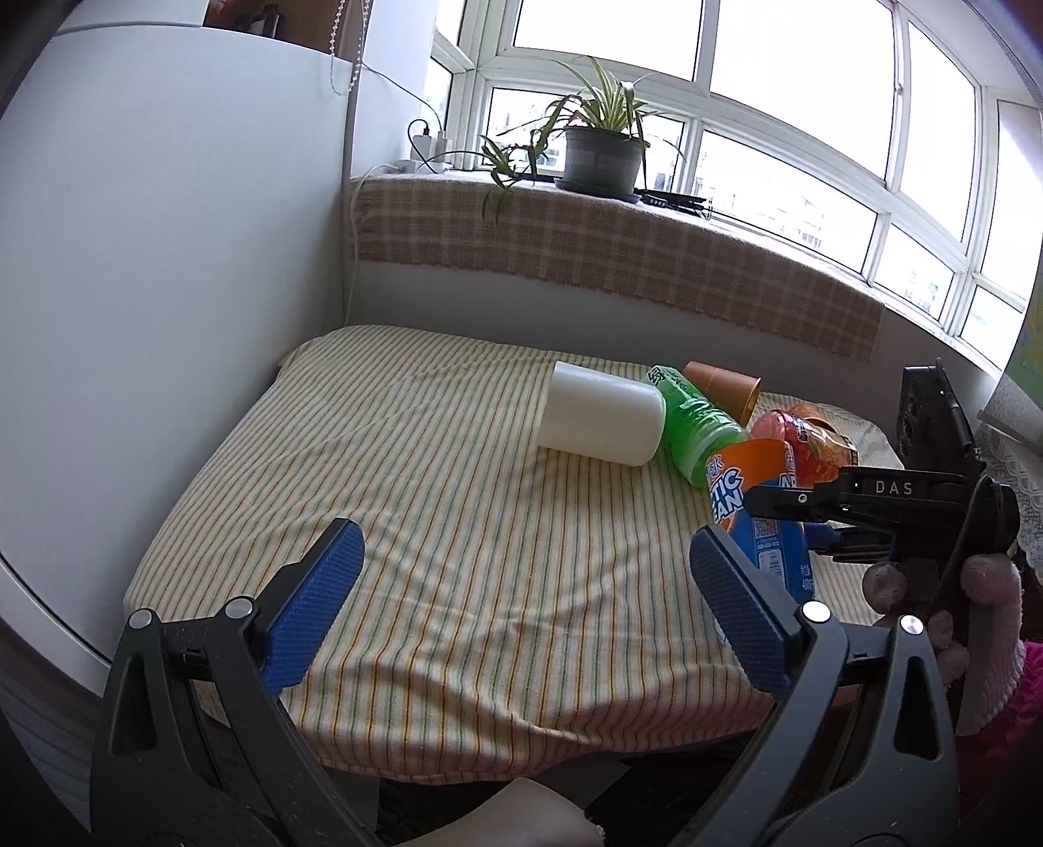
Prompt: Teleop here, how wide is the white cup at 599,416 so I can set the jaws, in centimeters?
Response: 9.5 centimeters.

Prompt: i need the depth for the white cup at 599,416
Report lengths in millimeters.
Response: 304 millimeters.

